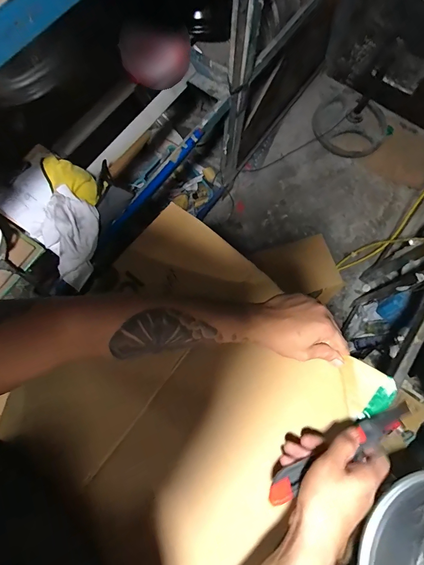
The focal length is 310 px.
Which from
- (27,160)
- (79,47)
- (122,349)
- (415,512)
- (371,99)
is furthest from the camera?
(371,99)

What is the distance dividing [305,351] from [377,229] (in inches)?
64.22

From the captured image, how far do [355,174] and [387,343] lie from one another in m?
1.027

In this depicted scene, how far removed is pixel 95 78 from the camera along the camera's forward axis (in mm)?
1192

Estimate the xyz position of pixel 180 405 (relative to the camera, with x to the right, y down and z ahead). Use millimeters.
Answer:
(-45, 172, 442)

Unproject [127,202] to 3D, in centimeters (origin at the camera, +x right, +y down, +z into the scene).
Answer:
(-25.6, -24.1, 94.9)

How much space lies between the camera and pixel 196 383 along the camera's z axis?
1.473ft

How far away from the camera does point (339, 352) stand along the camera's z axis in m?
0.439

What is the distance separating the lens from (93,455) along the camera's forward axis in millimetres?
411

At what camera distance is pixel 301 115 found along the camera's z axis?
2085mm

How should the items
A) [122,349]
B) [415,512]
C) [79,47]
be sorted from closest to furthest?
[122,349] < [415,512] < [79,47]

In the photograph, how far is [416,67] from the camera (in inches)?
69.57

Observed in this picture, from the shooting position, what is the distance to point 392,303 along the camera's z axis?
4.410 feet

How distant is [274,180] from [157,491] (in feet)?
5.806

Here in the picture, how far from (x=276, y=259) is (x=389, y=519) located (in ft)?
3.805

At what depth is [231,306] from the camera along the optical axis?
1.494ft

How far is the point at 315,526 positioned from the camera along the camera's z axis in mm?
310

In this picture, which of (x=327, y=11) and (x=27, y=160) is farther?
(x=327, y=11)

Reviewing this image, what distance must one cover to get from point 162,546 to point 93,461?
134 mm

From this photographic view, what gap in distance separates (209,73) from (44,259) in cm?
85.6

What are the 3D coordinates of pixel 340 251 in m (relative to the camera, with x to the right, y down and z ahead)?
(0.715, -0.174, 1.748)

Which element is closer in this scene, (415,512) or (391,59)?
(415,512)

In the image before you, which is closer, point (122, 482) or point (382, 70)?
point (122, 482)
